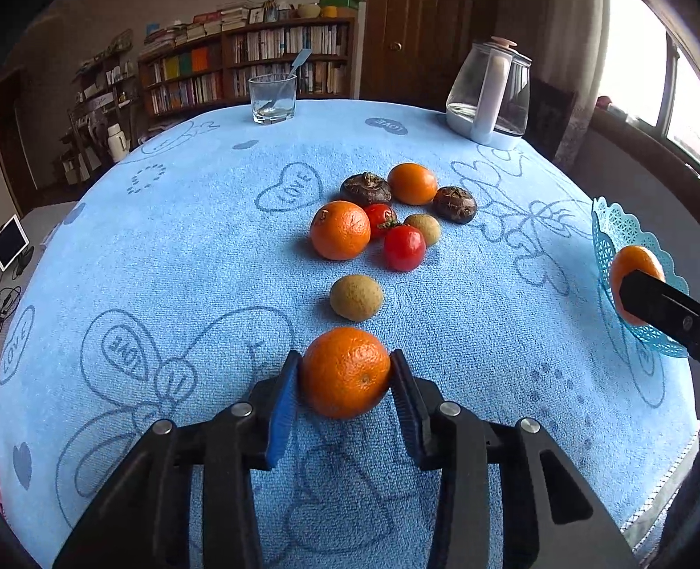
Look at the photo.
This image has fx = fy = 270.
<question>From the camera's point of view, is the blue cloth seen at (x=170, y=261) or the spot at (x=334, y=164) farther away?
1: the spot at (x=334, y=164)
2: the blue cloth seen at (x=170, y=261)</question>
<answer>1</answer>
<question>From the camera's point of view, is the spot at (x=198, y=209) or the spot at (x=365, y=314) farther away?
1: the spot at (x=198, y=209)
2: the spot at (x=365, y=314)</question>
<answer>1</answer>
<question>From the camera's point of view, is the spot at (x=297, y=253) or the spot at (x=404, y=160) farther away?
1: the spot at (x=297, y=253)
2: the spot at (x=404, y=160)</question>
<answer>2</answer>
<question>Where along the depth axis is the spot at (x=246, y=151), counting from the camera?
1: 0.532m
2: 0.070m
3: 0.138m
4: 0.271m</question>
<answer>4</answer>
<question>Depth reading at the spot at (x=553, y=221)?
1: 0.161m
2: 0.243m</question>
<answer>2</answer>
<question>What distance separates the blue cloth seen at (x=170, y=261) from the spot at (x=404, y=160)?
1: 0.138m
2: 0.251m</question>
<answer>2</answer>
<question>How far from the spot at (x=246, y=151) is the spot at (x=553, y=221)?
1: 0.360m
2: 0.076m
3: 0.214m
4: 0.127m</question>
<answer>1</answer>
